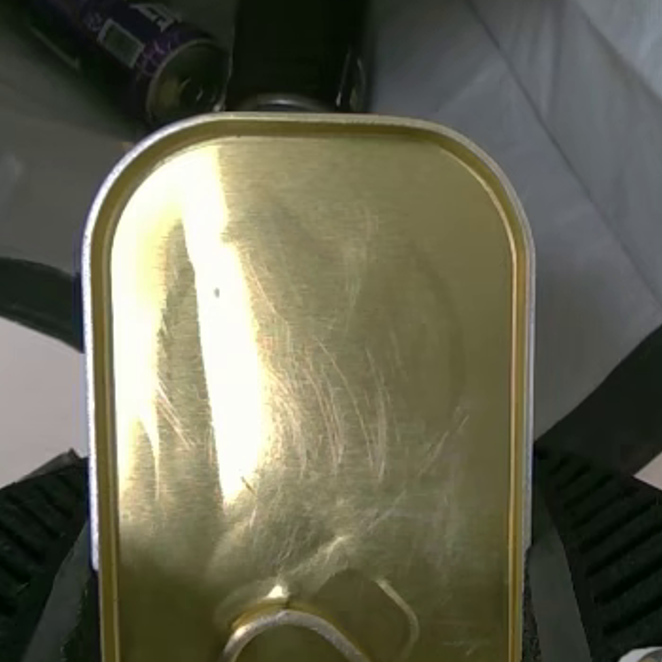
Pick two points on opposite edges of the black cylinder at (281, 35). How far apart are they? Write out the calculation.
Physical span ≈ 6.3 cm
Edges: (235, 35), (365, 35)
Apparent span = 365 − 235 = 130 px
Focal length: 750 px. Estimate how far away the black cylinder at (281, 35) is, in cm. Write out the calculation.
Depth = focal length × physical span ÷ apparent span = 750 × 6.3 ÷ 130 = 36.3 cm
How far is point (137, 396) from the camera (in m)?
0.088
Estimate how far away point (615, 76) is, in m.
0.214
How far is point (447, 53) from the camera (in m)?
0.346
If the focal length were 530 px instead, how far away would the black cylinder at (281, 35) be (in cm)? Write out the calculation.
Depth = focal length × physical span ÷ apparent span = 530 × 6.3 ÷ 130 = 25.7 cm
